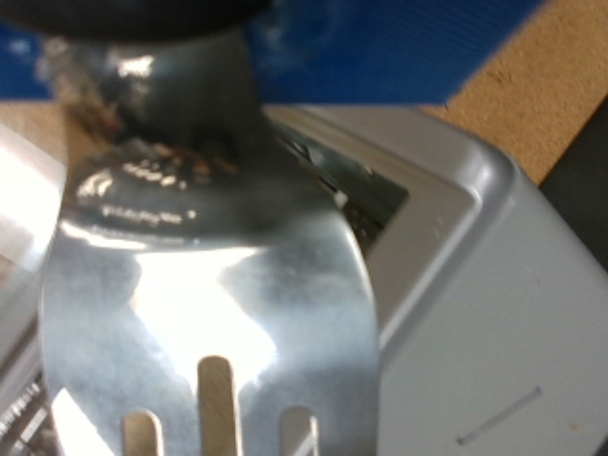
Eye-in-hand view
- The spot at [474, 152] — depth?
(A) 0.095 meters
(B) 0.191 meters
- B
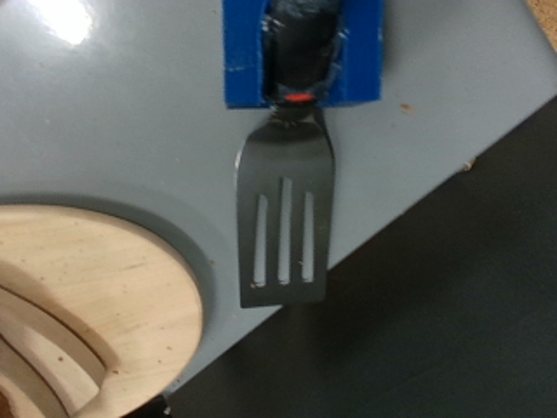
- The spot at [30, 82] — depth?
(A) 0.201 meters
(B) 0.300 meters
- A
